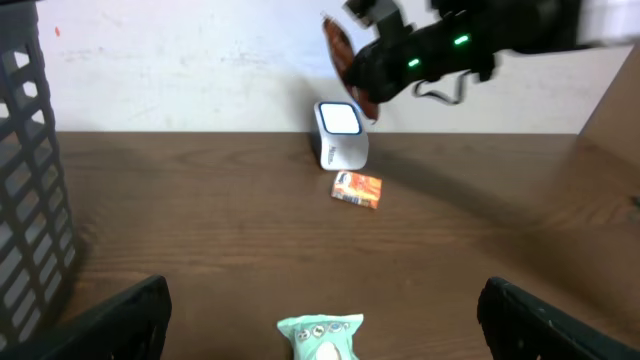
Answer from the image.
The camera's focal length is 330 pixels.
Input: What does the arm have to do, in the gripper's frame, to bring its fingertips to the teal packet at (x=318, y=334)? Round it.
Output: left 0 centimetres, down 19 centimetres, forward 14 centimetres
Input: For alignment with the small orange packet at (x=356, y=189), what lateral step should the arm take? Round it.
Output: right 6 centimetres
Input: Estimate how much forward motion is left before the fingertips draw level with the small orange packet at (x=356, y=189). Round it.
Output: about 40 centimetres
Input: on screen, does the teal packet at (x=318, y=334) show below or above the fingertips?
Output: below
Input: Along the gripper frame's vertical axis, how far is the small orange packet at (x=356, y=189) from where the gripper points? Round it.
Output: down 17 centimetres
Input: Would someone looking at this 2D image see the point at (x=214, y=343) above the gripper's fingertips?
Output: no
